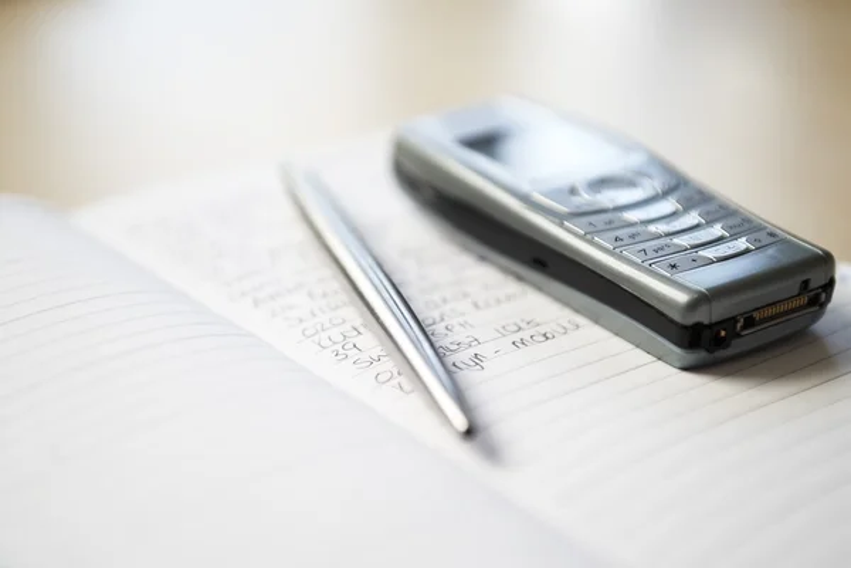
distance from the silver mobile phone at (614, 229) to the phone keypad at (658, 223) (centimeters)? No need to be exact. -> 1 cm
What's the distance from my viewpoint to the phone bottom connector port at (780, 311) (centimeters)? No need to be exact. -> 33 cm
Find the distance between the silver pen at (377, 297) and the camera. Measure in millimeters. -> 349 mm
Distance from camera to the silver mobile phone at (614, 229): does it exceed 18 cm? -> yep
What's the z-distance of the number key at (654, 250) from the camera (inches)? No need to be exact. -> 13 in
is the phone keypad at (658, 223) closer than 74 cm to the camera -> yep
